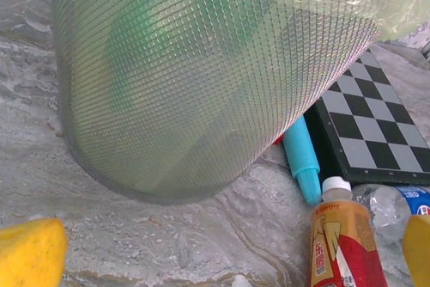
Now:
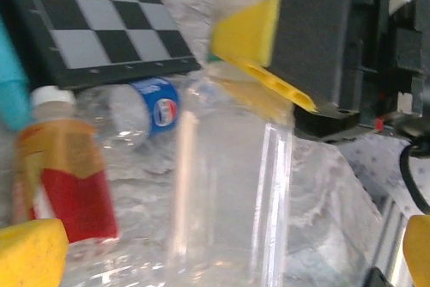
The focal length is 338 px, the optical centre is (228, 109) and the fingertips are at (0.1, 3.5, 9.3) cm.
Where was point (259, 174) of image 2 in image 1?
out of view
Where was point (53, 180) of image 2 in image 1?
[349, 245]
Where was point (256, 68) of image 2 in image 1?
out of view
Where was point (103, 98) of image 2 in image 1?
[376, 194]
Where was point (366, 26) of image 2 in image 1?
out of view
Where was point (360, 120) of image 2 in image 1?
out of view
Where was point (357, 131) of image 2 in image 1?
out of view
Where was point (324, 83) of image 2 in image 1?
out of view
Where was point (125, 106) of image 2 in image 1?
[393, 204]
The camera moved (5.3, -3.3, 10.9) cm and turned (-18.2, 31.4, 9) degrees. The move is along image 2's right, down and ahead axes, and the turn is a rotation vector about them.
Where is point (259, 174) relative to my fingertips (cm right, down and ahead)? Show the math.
In image 1: out of view, so can't triangulate
Estimated depth ≈ 15.9 cm
Right of the camera = (x - centre x) · depth / focal length = (259 - 228) · 15.9 / 338 = 1.5 cm
Down from the camera = (y - centre y) · depth / focal length = (174 - 109) · 15.9 / 338 = 3.1 cm
From the fingertips = (right, down, depth) - fingertips = (1.5, 3.1, 15.9) - (0.1, 3.5, 9.3) = (1.4, -0.4, 6.6) cm
Between the fingers? no
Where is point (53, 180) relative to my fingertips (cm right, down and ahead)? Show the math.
In image 1: (349, 245)
Lens distortion: small
Without the rotation = (349, 245) rotated by (18.2, -31.4, -9) degrees = (165, 122)
Shift in x = 165 - 53 = 112 px
Pixels from centre = 165 - 228 = -63 px
Depth = (focal length · move right - pixels from centre · move ahead) / shift = (338 · 5.3 - (-63) · 10.9) / 112 = (1791.4 - (-686.7)) / 112 = 2478.1 / 112 = 22.1 cm
Right of the camera = (x - centre x) · depth / focal length = (53 - 228) · 22.1 / 338 = -11.4 cm
Down from the camera = (y - centre y) · depth / focal length = (180 - 109) · 22.1 / 338 = 4.6 cm
From the fingertips = (right, down, depth) - fingertips = (-11.4, 4.6, 22.1) - (0.1, 3.5, 9.3) = (-11.5, 1.1, 12.8) cm
Between the fingers? no
